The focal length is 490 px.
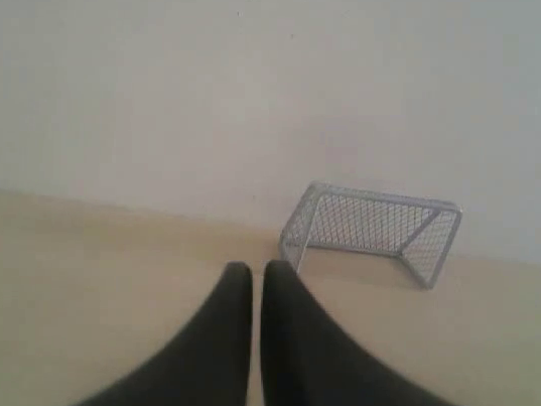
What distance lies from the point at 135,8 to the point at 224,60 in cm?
12.0

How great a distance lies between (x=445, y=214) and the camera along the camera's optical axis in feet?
2.314

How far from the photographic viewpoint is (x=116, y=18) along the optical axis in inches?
22.94

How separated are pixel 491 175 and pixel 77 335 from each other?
0.607 metres

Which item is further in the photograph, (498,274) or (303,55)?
(498,274)

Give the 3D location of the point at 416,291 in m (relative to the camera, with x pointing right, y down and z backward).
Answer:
(0.193, 0.117, -0.668)

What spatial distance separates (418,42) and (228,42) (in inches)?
9.69

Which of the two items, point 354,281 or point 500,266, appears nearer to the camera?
point 354,281

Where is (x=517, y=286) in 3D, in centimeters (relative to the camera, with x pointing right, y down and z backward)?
(36.4, 12.3, -75.2)

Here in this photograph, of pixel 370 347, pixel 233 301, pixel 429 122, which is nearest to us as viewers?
pixel 233 301

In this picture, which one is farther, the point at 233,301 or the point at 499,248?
the point at 499,248

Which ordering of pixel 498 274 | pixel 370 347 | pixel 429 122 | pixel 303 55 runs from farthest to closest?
pixel 498 274, pixel 429 122, pixel 303 55, pixel 370 347

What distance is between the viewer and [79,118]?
630mm

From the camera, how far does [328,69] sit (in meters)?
0.645

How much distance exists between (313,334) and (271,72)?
0.585 meters

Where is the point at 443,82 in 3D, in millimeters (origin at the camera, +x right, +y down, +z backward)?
(233, -163, -673)

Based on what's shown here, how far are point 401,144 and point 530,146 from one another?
0.638 feet

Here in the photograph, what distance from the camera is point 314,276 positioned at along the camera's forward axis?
64.4 centimetres

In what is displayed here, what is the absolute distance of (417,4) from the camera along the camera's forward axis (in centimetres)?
62.2

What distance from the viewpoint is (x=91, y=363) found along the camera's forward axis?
420mm

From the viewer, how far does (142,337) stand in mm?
462

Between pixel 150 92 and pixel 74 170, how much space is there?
152 mm

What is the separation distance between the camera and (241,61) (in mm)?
625
